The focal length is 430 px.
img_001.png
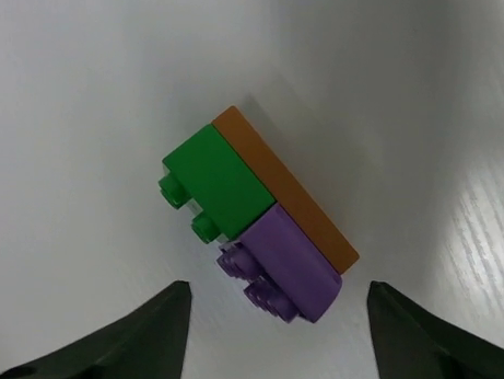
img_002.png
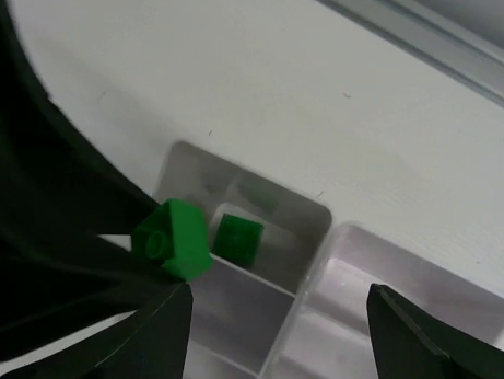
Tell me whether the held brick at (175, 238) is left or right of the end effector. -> left
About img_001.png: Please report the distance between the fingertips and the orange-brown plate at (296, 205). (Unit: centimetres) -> 3.4
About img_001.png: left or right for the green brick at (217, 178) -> left
